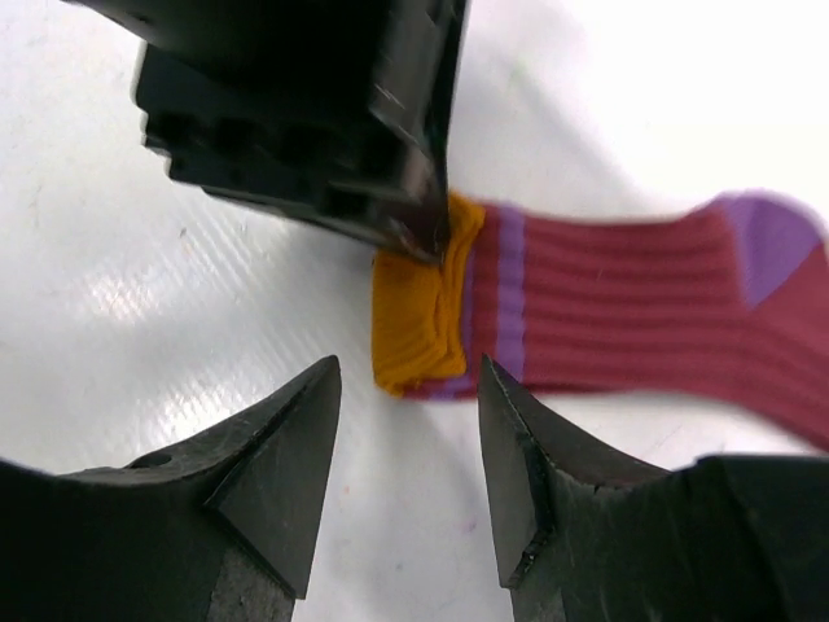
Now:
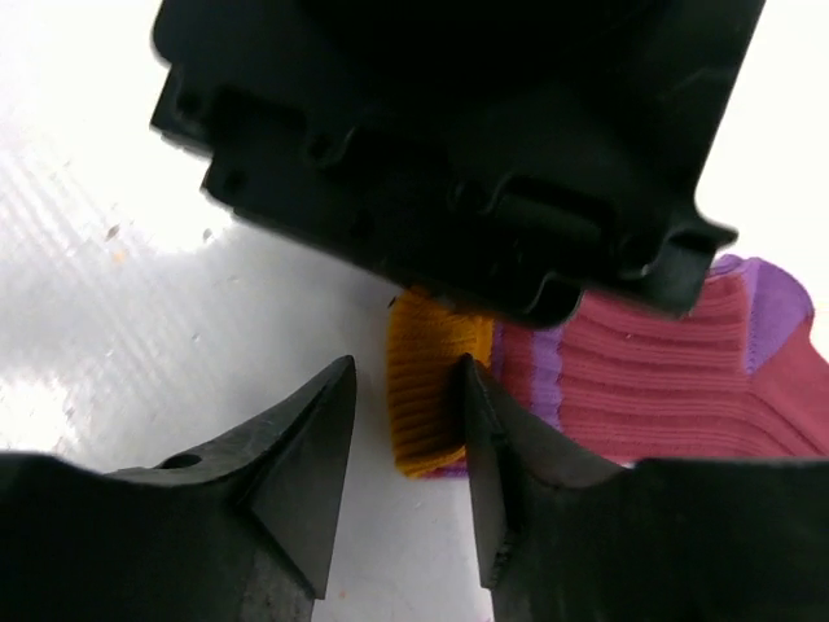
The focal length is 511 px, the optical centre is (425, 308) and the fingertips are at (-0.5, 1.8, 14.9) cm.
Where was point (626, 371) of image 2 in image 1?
[597, 305]
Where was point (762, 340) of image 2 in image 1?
[764, 271]
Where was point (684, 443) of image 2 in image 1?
[669, 369]
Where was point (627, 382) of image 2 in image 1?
[599, 315]
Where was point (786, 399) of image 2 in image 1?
[799, 329]
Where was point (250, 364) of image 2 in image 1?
[274, 317]
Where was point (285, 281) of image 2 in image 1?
[300, 254]
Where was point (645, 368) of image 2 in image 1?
[619, 302]
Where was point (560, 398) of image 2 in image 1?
[525, 329]
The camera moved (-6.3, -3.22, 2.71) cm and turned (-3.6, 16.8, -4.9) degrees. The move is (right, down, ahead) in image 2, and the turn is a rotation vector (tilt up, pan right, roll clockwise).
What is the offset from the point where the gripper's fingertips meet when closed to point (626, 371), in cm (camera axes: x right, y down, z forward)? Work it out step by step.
Match in image 1: (597, 305)
Lens distortion: small
Without the rotation = (597, 305) rotated by (3.6, -16.8, 4.9) degrees = (442, 281)
Disparity in x = 442 − 626 = -184 px
Pixels from centre = 442 − 425 = 17 px
Depth = (focal length × move right − pixels from centre × move ahead) ÷ disparity = (511 × (-6.3) − 17 × 2.71) ÷ (-184) = (-3219.3 − 46.07) ÷ (-184) = -3265.37 ÷ (-184) = 17.7 cm
Right of the camera = (x − centre x) × depth ÷ focal length = (626 − 425) × 17.7 ÷ 511 = 7.0 cm
Down from the camera = (y − centre y) × depth ÷ focal length = (371 − 308) × 17.7 ÷ 511 = 2.2 cm
From the fingertips = (right, down, depth) − fingertips = (7.0, 2.2, 17.7) − (-0.5, 1.8, 14.9) = (7.5, 0.4, 2.8) cm
Between the fingers? no
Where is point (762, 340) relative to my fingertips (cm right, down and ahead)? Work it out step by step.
Match in image 1: (764, 271)
Lens distortion: small
Without the rotation = (764, 271) rotated by (3.6, -16.8, 4.9) degrees = (583, 265)
Disparity in x = 583 − 762 = -179 px
Pixels from centre = 583 − 425 = 158 px
Depth = (focal length × move right − pixels from centre × move ahead) ÷ disparity = (511 × (-6.3) − 158 × 2.71) ÷ (-179) = (-3219.3 − 428.18) ÷ (-179) = -3647.48 ÷ (-179) = 20.4 cm
Right of the camera = (x − centre x) × depth ÷ focal length = (762 − 425) × 20.4 ÷ 511 = 13.5 cm
Down from the camera = (y − centre y) × depth ÷ focal length = (340 − 308) × 20.4 ÷ 511 = 1.3 cm
From the fingertips = (right, down, depth) − fingertips = (13.5, 1.3, 20.4) − (-0.5, 1.8, 14.9) = (14.0, -0.5, 5.5) cm
Between the fingers? no
